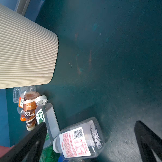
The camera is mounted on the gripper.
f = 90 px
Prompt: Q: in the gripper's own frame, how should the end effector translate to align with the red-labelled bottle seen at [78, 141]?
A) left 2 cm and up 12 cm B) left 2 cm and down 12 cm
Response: B

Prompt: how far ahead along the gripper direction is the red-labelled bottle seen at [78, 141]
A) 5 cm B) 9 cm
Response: A

